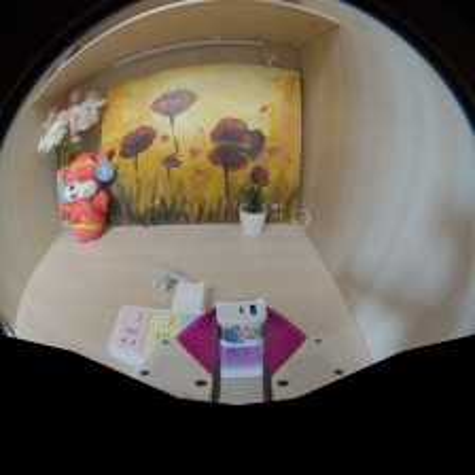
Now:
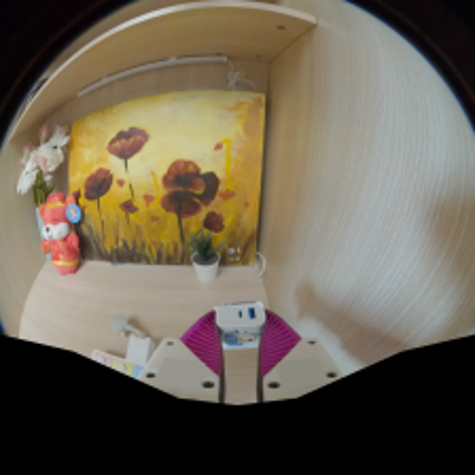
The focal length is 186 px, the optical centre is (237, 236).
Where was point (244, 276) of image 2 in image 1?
[288, 232]
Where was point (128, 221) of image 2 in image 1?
[169, 176]
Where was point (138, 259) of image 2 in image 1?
[176, 218]
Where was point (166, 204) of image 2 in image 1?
[213, 158]
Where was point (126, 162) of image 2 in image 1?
[172, 119]
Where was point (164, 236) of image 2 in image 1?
[208, 190]
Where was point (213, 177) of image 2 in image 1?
[259, 134]
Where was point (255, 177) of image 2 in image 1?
[296, 136]
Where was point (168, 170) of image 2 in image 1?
[217, 126]
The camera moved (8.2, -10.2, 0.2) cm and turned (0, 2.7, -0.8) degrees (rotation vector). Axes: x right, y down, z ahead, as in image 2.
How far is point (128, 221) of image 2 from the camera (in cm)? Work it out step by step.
In image 1: (169, 176)
Lens distortion: too large to triangulate
Depth by eye ≈ 37.1 cm
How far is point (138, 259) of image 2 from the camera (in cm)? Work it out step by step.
In image 1: (176, 218)
Lens distortion: too large to triangulate
Depth by eye ≈ 41.3 cm
